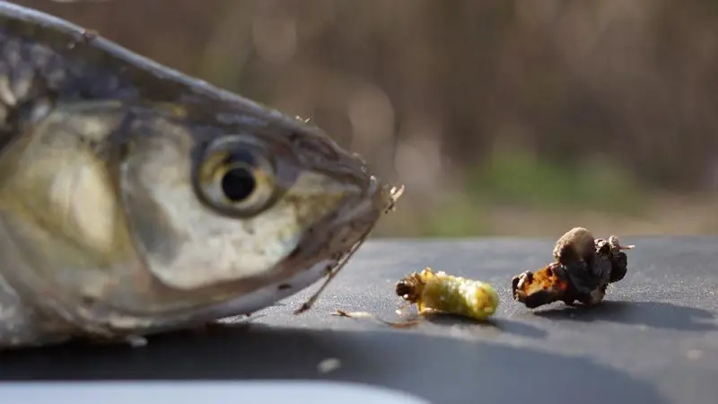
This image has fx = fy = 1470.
How far off is the brown bait clump from whoever took this picture? Reply in plain English. Answer: 222 millimetres from the camera.
Find the distance between the food debris at (438, 297) and the camera. Reply in plain English. Answer: About 217 millimetres from the camera.
Estimate the distance between the camera and the spot at (5, 245). Reply in plain English. Answer: I'd estimate 184 millimetres.
The food debris at (438, 297) is how far from the brown bait clump at (573, 271)? Reply in plain English. Answer: 21 millimetres
